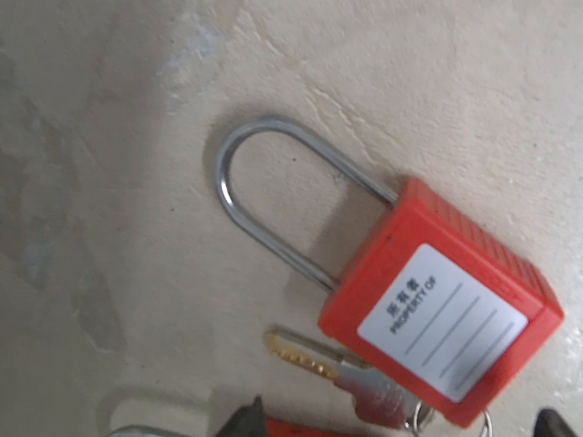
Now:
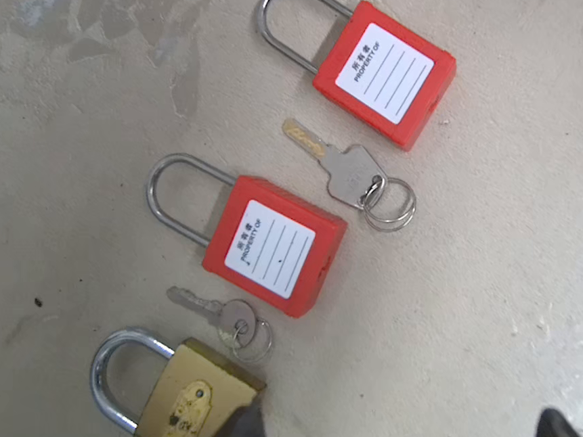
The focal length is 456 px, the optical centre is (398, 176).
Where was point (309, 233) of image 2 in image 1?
out of view
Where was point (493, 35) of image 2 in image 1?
[567, 142]
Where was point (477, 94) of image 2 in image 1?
[553, 240]
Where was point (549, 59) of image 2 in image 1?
out of view
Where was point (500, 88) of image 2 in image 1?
out of view
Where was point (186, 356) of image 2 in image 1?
out of view
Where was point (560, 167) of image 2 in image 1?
out of view
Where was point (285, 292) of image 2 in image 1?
out of view
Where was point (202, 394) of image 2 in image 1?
out of view
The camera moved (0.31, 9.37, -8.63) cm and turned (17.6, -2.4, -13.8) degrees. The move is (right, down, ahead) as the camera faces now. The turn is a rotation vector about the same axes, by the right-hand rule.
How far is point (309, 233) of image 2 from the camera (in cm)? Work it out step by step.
Match in image 1: out of view, so can't triangulate
Depth by eye ≈ 17.7 cm
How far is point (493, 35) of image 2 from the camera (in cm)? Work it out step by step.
Match in image 1: (567, 142)
Lens distortion: small, but non-square pixels can throw off triangulation
Depth by eye ≈ 19.5 cm
